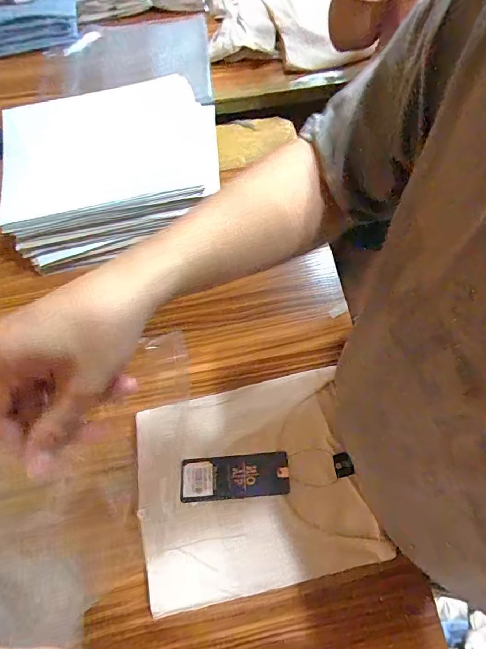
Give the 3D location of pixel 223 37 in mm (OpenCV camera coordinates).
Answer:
(-32, -517, 745)

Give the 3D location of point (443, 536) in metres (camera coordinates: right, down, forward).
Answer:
(0.146, 0.153, 0.301)

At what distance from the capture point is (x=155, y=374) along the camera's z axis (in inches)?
22.08

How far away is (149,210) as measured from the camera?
55.0 cm

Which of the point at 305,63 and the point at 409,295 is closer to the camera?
the point at 409,295

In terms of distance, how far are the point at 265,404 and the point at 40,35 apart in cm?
78.5

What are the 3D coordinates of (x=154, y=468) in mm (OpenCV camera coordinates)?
(-96, 160, 481)

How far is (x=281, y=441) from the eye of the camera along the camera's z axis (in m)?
0.488

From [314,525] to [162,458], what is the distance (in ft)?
0.596

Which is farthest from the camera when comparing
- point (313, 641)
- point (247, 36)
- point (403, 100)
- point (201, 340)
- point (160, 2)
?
point (160, 2)

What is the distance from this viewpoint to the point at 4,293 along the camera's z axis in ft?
2.023

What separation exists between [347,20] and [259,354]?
1.499 feet

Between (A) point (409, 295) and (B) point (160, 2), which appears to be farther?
(B) point (160, 2)

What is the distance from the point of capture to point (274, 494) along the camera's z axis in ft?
1.531

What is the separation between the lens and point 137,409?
542 mm

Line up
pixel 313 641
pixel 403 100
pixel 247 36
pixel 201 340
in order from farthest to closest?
pixel 247 36 → pixel 201 340 → pixel 313 641 → pixel 403 100

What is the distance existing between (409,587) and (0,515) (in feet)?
1.329

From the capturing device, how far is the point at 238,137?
705 mm

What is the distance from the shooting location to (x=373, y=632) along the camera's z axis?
439 millimetres

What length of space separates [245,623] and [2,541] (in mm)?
291

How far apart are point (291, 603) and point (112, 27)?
1006 mm

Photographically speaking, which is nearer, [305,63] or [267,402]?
[267,402]

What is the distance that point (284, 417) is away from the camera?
49.8 cm
